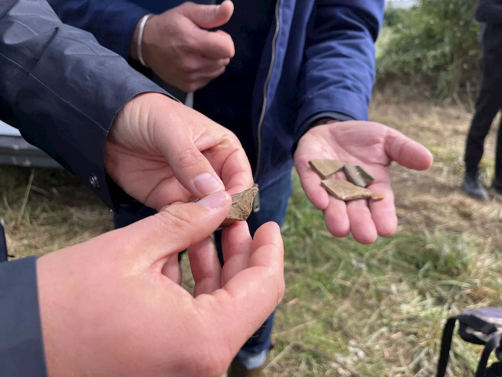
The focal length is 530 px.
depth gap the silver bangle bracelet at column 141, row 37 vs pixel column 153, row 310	25.1 cm
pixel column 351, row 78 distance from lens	65.5 cm
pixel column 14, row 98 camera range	49.5 cm
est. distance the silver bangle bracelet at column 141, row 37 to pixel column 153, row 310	36.7 cm
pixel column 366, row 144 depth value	63.7 cm
